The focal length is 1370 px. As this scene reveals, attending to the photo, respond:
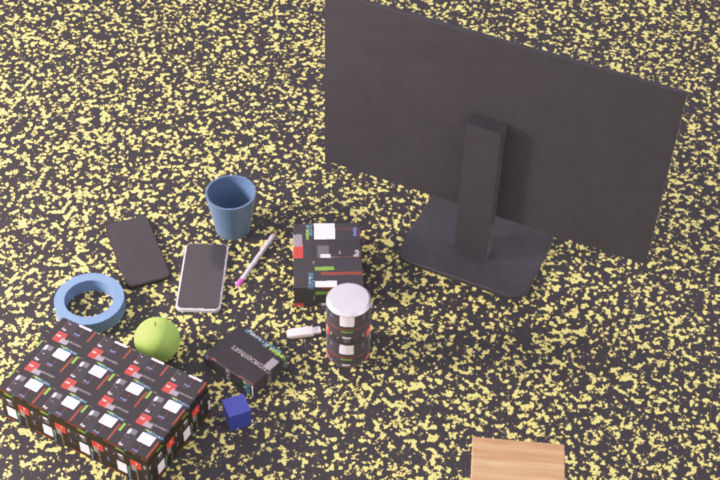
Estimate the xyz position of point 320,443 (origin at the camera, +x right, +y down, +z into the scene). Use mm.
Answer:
(-56, 291, 1959)

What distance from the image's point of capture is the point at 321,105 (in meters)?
2.480

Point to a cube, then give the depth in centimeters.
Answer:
(236, 412), 195.5 centimeters

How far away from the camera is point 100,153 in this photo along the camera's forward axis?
7.808 ft

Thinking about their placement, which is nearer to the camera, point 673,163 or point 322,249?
point 322,249

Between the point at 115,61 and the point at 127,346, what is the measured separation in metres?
0.762

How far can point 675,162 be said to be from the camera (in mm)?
2390

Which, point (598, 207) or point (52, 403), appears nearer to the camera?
point (52, 403)

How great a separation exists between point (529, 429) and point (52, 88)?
3.626ft

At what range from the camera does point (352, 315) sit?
6.468 ft

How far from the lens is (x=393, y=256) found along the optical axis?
222.0 cm

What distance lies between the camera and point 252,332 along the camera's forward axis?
81.38 inches

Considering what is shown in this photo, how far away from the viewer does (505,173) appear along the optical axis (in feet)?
6.875

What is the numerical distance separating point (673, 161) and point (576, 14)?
441 mm

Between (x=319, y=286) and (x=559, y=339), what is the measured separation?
1.238ft

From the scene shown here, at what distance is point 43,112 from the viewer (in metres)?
2.452

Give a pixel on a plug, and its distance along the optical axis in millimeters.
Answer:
(303, 331), 2093 millimeters

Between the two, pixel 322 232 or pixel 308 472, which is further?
pixel 322 232

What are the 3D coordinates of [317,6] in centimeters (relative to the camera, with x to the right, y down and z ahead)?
(-8.3, -45.8, 268.9)
